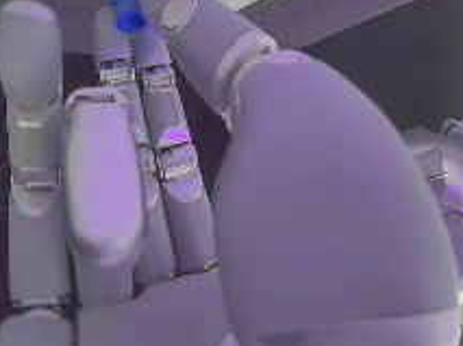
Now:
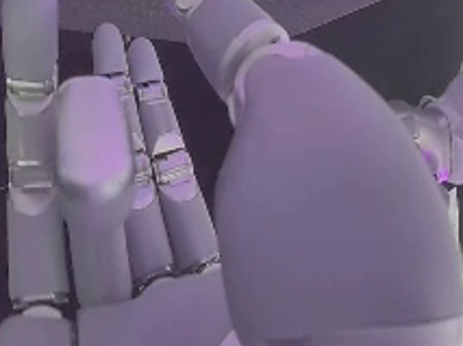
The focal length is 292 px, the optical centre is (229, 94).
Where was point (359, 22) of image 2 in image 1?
[367, 33]
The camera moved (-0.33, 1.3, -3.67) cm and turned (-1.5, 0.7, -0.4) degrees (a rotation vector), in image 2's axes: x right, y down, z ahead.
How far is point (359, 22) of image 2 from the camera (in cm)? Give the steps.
In image 1: (367, 33)
Lens distortion: too large to triangulate
Estimated depth ~ 70.8 cm
